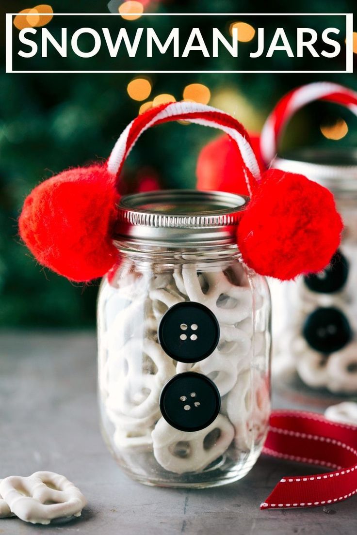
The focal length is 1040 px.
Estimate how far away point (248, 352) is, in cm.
52.5
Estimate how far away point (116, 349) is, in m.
0.529
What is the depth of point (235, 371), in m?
0.517
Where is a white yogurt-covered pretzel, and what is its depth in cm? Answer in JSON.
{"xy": [138, 378], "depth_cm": 51.8}
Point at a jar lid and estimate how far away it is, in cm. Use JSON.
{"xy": [180, 216], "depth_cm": 50.3}
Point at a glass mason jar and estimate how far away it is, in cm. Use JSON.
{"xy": [184, 342], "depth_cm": 50.5}
